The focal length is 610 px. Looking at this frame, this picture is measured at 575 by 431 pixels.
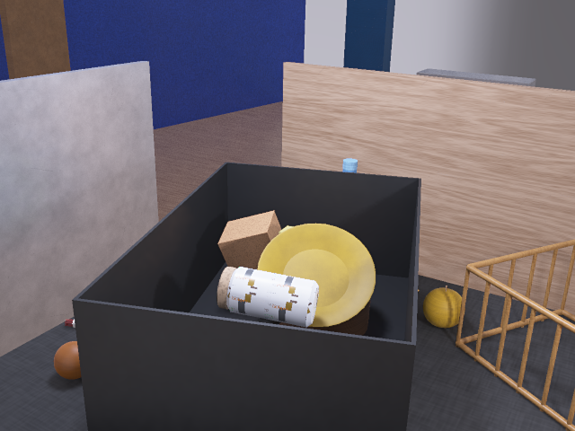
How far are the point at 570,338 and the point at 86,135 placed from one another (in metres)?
1.082

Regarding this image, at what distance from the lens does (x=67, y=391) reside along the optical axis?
2.983 feet

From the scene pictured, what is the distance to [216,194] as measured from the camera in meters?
1.213

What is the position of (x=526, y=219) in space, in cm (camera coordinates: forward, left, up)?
(137.1, -53.8, -0.9)

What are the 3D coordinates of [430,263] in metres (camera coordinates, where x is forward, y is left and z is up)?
(1.527, -0.359, -0.120)

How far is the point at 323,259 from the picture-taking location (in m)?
0.980

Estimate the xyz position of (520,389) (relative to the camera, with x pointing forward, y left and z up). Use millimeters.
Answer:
(919, -352, -262)

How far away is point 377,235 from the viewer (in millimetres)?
1252

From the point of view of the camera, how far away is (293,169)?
4.068ft

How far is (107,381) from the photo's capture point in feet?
2.483

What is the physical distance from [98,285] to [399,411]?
397 millimetres

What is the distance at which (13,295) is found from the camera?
1310 millimetres

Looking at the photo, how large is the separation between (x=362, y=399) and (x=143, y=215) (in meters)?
1.054

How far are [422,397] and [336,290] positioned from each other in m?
0.204

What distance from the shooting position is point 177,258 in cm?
103.7

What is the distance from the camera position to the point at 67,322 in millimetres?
1068

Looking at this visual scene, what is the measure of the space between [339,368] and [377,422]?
0.264ft

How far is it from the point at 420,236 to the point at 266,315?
75.3cm
